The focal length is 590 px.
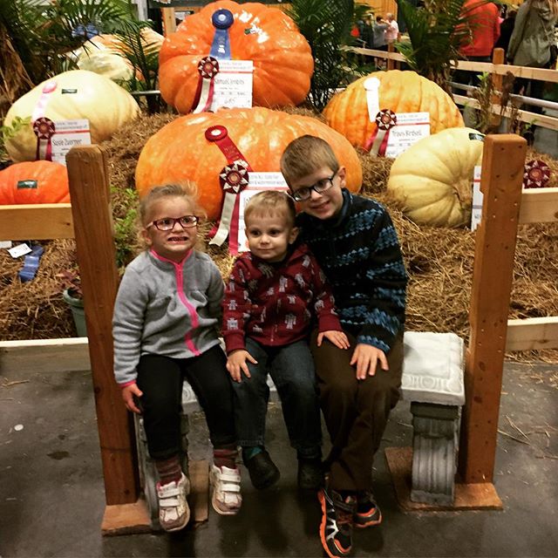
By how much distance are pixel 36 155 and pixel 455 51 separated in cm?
275

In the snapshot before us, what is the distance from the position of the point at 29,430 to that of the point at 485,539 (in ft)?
5.32

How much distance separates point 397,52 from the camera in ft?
23.6

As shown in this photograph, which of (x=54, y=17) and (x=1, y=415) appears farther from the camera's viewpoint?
(x=54, y=17)

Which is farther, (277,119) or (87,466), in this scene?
(277,119)

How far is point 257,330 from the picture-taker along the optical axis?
1.65m

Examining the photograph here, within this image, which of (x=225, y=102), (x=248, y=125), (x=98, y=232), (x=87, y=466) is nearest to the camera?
(x=98, y=232)

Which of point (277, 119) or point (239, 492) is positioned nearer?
point (239, 492)

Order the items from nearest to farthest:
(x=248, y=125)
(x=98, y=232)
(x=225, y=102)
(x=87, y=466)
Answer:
1. (x=98, y=232)
2. (x=87, y=466)
3. (x=248, y=125)
4. (x=225, y=102)

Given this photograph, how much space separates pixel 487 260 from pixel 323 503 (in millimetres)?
821

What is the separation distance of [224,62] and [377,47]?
20.5 feet

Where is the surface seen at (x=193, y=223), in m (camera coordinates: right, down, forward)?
(-0.23, -0.15, 1.56)

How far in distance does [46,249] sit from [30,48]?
140 centimetres

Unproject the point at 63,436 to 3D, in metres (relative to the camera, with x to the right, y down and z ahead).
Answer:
(-0.79, 0.58, 2.18)

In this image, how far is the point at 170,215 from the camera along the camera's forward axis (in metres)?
1.53

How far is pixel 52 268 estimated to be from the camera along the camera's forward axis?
2.77m

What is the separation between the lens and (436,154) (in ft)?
8.85

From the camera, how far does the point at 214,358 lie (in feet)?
5.30

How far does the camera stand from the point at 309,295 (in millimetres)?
1666

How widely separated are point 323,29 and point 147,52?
1.33 m

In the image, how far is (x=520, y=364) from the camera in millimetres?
2557

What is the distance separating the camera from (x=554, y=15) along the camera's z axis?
240 inches

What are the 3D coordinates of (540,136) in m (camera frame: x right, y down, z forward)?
(3.19, -1.73, 7.21)
